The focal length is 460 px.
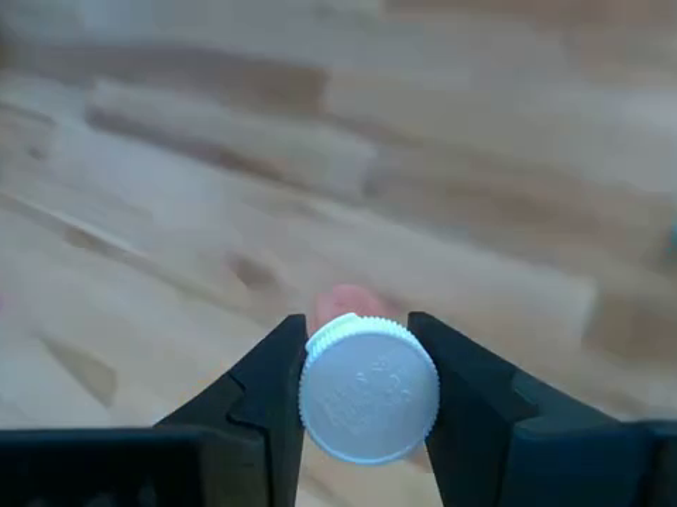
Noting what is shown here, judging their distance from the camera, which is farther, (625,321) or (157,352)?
(157,352)

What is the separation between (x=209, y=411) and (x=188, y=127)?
33.0 cm

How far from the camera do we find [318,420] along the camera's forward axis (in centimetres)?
8.2

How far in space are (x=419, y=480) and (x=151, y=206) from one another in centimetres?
27.6

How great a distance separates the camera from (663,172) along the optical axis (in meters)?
0.24

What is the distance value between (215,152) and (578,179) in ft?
0.80

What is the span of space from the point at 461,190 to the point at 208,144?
19.1 cm

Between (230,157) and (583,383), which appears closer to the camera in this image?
(583,383)

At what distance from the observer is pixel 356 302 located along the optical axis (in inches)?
11.42

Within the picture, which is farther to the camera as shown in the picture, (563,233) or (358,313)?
(358,313)

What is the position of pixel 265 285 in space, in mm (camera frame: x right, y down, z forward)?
(-50, 22, 315)

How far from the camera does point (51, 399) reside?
1.263 ft

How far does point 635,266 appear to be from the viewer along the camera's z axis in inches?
9.39

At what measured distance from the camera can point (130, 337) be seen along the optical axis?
0.36 metres

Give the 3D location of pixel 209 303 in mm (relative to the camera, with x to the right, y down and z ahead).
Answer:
(-94, 37, 331)

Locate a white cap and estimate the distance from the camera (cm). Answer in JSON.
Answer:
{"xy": [370, 390], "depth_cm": 8.3}

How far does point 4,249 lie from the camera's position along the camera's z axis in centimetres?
42.6

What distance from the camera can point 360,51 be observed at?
0.30 metres
